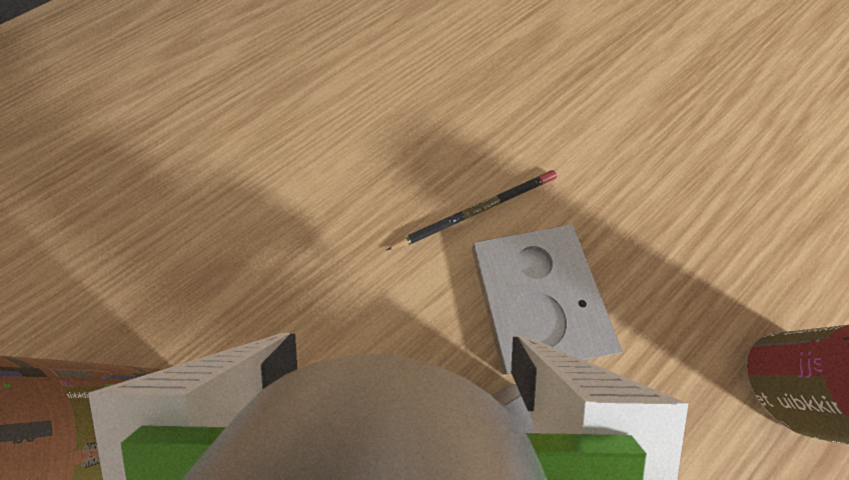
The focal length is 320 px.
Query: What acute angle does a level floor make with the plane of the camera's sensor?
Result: 22 degrees
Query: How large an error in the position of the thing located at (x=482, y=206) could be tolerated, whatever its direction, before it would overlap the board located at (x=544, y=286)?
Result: 2.1 cm
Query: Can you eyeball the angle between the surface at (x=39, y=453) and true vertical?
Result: 2 degrees
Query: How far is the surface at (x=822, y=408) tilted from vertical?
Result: 0 degrees
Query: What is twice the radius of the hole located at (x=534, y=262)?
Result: 2.1 cm
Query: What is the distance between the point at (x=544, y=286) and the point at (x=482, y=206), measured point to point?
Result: 6.8 cm
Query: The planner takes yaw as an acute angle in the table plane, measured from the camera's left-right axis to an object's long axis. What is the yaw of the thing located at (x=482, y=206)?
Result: 25 degrees
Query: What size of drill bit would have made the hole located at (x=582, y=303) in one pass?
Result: 0.5 cm
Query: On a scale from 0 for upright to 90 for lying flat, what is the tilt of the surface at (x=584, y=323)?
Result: 90 degrees
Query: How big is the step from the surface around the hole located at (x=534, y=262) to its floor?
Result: 0.6 cm
